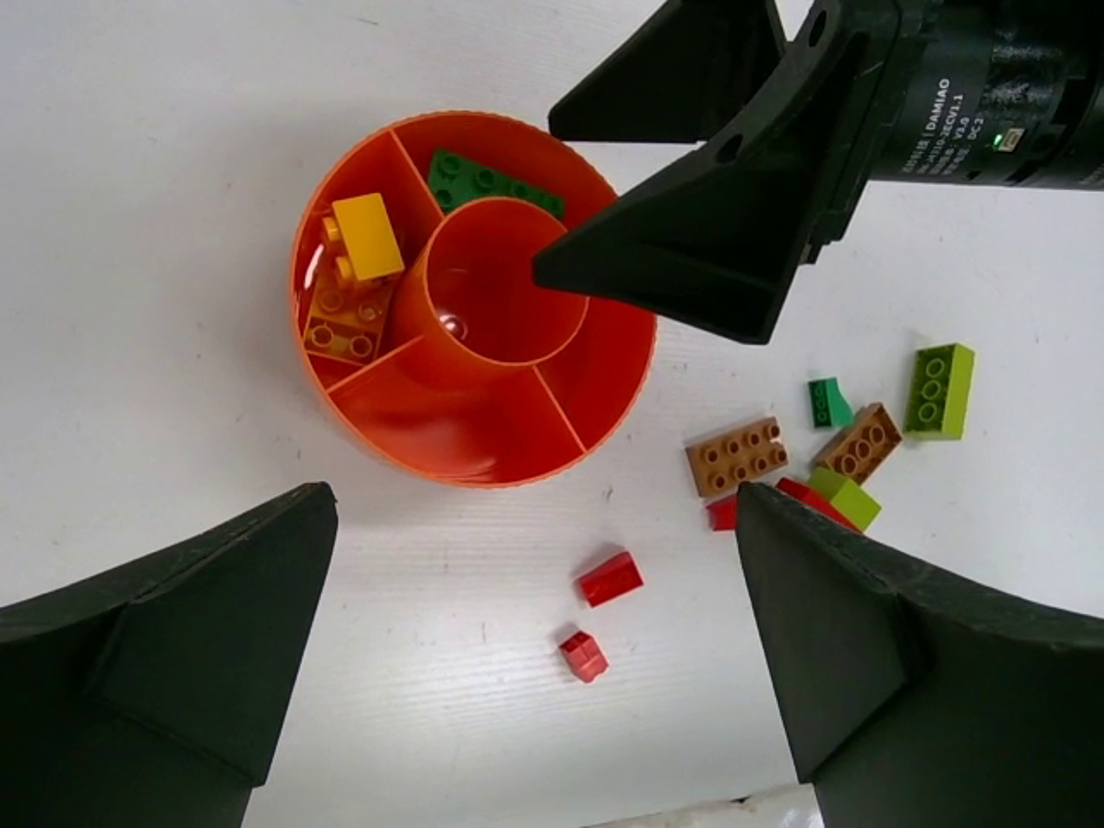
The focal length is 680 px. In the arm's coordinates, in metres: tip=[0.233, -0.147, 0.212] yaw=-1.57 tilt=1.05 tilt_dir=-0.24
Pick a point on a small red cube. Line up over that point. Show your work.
Small red cube: pixel (580, 651)
Going straight down, the gripper lands at: (392, 498)
Gap right in the picture ≈ 0.097 m
Gap up in the picture ≈ -0.081 m
Picture right, in the arm's axes = (cos(yaw), sin(yaw)) = (cos(-1.57), sin(-1.57)) = (0.001, -1.000)
Picture up, in the arm's axes = (-sin(yaw), cos(yaw)) = (1.000, 0.001)
Move = gap right × picture right + gap up × picture up = 0.097 × (0.001, -1.000) + (-0.081) × (1.000, 0.001) = (-0.081, -0.097) m
New position = tip + move = (0.233, -0.147) + (-0.081, -0.097) = (0.152, -0.244) m
Distance to move = √((-0.081)² + (-0.097)²) = 0.126 m
Lined up before the move (within 0.02 m)? 0.126 ≥ 0.02, so no
